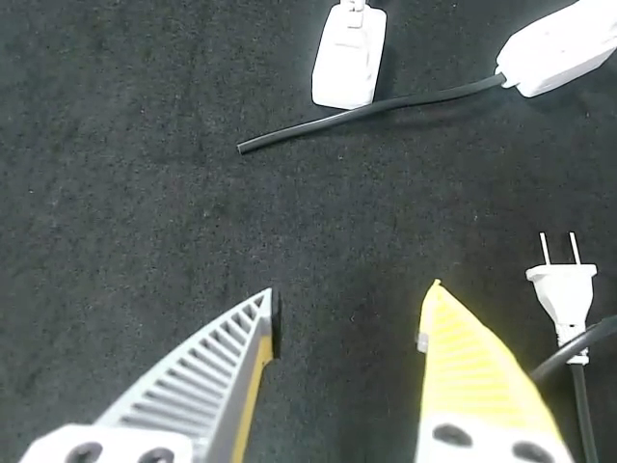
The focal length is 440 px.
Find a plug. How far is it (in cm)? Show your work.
Pixel: (564, 288)
Edges: (537, 296), (596, 267)
Size in pixels = sqrt((596 - 537)**2 + (296 - 267)**2) = 66 px
True size ~ 2.6 cm
Distance from the camera = focal length * true size / size in pixels = 440 * 2.6 / 66 = 17.3 cm
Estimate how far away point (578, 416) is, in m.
0.169
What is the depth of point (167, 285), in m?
0.188
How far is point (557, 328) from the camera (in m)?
0.176
